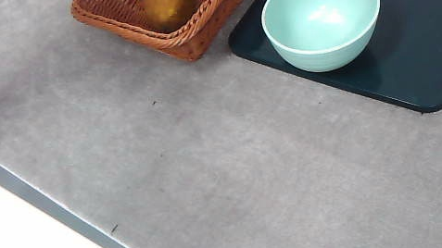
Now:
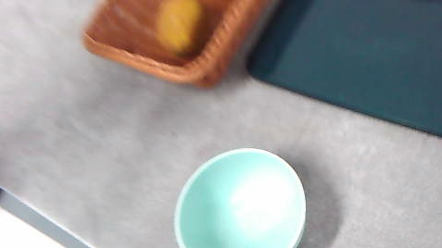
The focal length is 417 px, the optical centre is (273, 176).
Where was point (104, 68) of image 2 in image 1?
[89, 41]
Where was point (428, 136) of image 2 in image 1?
[397, 107]
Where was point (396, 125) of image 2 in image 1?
[367, 97]
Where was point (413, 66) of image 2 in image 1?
[385, 45]
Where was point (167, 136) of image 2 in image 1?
[146, 104]
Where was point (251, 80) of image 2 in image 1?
[233, 56]
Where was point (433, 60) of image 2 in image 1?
[403, 41]
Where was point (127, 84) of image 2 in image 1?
[111, 57]
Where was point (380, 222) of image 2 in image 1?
[348, 182]
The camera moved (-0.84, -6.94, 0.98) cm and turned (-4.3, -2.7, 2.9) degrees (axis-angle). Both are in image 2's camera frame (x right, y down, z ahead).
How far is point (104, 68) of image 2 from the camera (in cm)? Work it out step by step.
Same point in image 1: (89, 41)
Lens distortion: small
Without the rotation = (89, 41) rotated by (4.3, 2.7, -2.9) degrees = (100, 18)
Shift in y = 18 − 68 = -50 px
Pixels from centre = 18 − 176 = -158 px
Depth = (focal length × move down − pixels from centre × move ahead) / shift = (417 × (-6.94) − (-158) × 0.98) / (-50) = (-2893.98 − (-154.84)) / (-50) = -2739.14 / (-50) = 54.8 cm
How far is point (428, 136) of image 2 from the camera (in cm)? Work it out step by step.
Same point in image 1: (397, 107)
Lens distortion: small
Without the rotation = (397, 107) rotated by (4.3, 2.7, -2.9) degrees = (416, 66)
Shift in y = 66 − 136 = -70 px
Pixels from centre = 66 − 176 = -110 px
Depth = (focal length × move down − pixels from centre × move ahead) / shift = (417 × (-6.94) − (-110) × 0.98) / (-70) = (-2893.98 − (-107.8)) / (-70) = -2786.18 / (-70) = 39.8 cm
